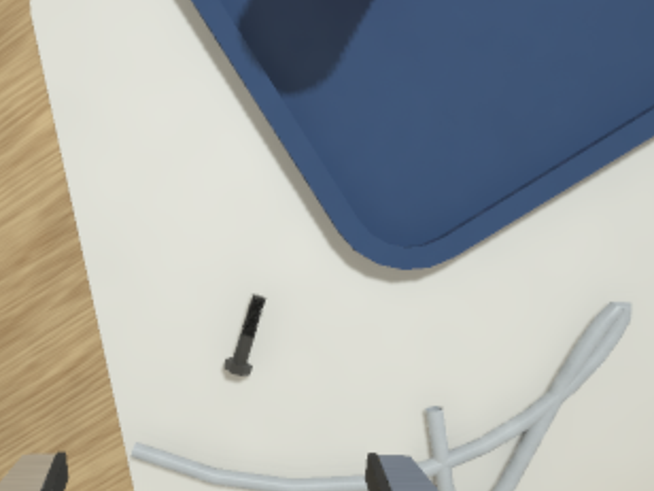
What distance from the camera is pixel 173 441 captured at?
0.242 metres

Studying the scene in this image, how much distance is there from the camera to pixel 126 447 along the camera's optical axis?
24.1 centimetres

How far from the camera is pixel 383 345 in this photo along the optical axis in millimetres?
246

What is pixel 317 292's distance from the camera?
9.59 inches

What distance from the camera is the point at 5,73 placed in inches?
9.25

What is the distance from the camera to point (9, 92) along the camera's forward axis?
235 millimetres

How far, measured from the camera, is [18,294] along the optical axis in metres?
0.238

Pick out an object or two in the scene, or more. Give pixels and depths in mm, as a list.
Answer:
- tray (472, 47): 240 mm
- bolt (245, 339): 235 mm

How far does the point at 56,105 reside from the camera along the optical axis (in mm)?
234

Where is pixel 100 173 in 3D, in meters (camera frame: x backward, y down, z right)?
(-0.237, -0.028, -0.089)
